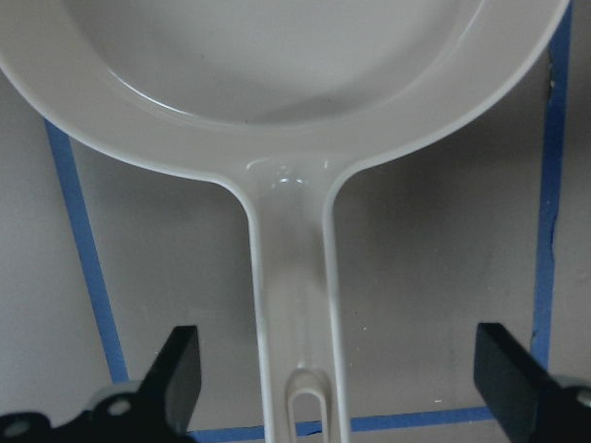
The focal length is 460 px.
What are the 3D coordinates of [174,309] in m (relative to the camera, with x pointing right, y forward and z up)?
(-0.065, 0.248, -0.047)

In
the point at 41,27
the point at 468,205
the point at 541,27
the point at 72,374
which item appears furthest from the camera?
the point at 72,374

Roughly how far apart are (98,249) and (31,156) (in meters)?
0.055

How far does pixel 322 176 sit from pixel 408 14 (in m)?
0.085

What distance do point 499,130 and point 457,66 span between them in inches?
1.64

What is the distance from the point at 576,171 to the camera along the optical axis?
224 millimetres

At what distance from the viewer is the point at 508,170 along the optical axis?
0.224m

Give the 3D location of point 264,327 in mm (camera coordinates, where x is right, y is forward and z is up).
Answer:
(-12, 173, -40)

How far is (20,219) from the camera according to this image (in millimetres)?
234

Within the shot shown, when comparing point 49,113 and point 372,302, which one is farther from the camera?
point 372,302

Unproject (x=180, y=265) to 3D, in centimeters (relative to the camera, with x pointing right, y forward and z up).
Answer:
(-6.0, 24.0, -2.3)

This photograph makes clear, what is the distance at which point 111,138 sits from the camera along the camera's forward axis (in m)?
0.180

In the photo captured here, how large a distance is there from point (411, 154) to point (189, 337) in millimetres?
140

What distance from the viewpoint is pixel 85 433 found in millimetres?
94

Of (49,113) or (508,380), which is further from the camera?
(49,113)

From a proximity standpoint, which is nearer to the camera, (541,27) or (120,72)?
(541,27)

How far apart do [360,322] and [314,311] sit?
0.265 feet

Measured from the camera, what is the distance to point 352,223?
233mm

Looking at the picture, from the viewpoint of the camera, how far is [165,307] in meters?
0.247

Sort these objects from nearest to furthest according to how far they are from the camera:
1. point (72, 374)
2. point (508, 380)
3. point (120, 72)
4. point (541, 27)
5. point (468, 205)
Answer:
point (508, 380)
point (541, 27)
point (120, 72)
point (468, 205)
point (72, 374)

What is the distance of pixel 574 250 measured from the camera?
23.6cm

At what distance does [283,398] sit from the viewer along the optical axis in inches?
6.77

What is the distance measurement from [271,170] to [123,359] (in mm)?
149
